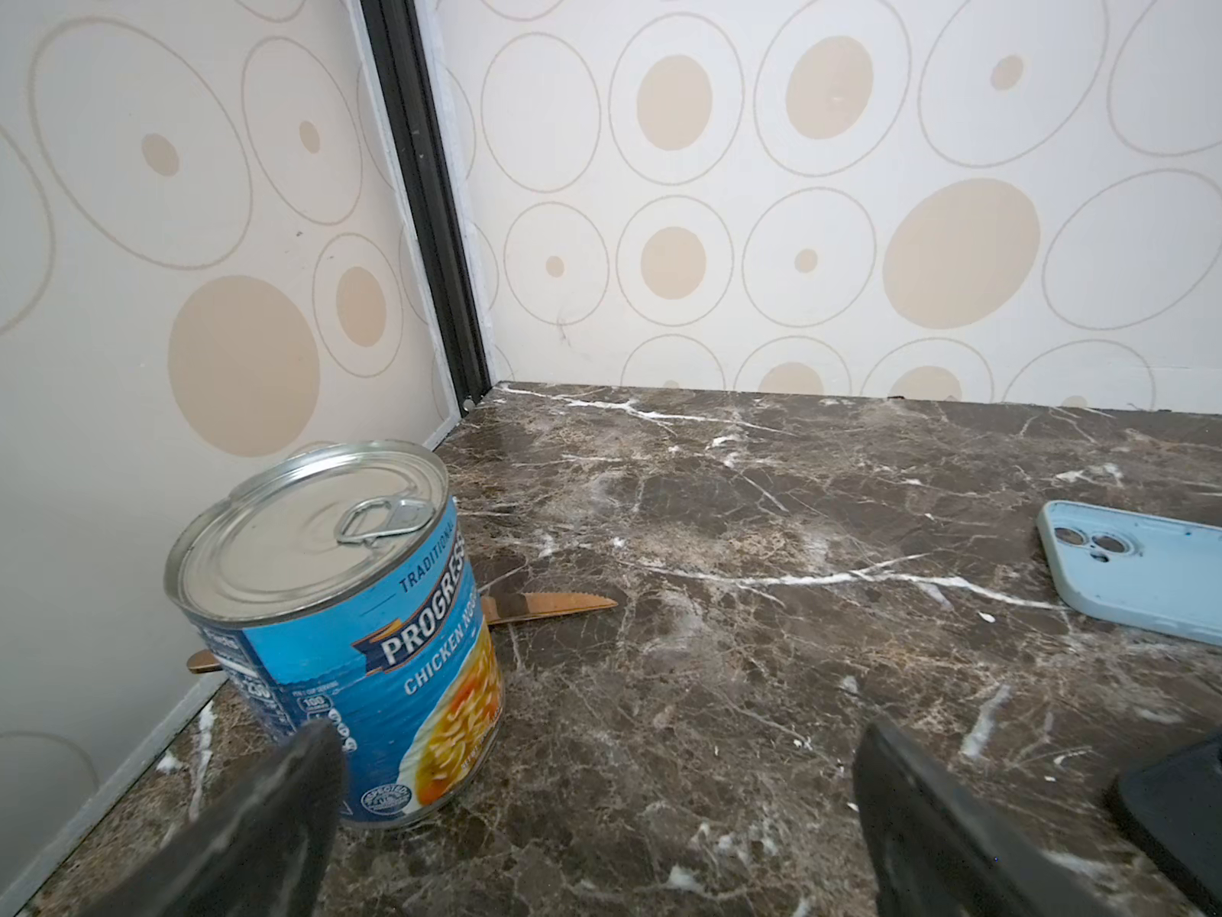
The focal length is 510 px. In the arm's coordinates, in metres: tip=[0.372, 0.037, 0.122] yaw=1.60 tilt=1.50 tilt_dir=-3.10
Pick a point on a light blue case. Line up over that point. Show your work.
Light blue case: pixel (1208, 584)
Where the gripper would land: below the image
Offset right in the image: about 0.290 m
Offset up in the image: about 0.127 m
Image right, in the arm's axes = (cos(yaw), sin(yaw)) = (cos(1.60), sin(1.60)) = (-0.029, 1.000)
Image up, in the arm's axes = (-sin(yaw), cos(yaw)) = (-1.000, -0.029)
Move = offset right * image right + offset up * image up = 0.290 * (-0.029, 1.000) + 0.127 * (-1.000, -0.029) = (-0.135, 0.286) m
Target = tip + move = (0.372, 0.037) + (-0.135, 0.286) = (0.237, 0.323) m
Distance to move = sqrt((-0.135)^2 + 0.286^2) = 0.316 m
Lined up already (within 0.02 m)? 0.316 >= 0.02, so no
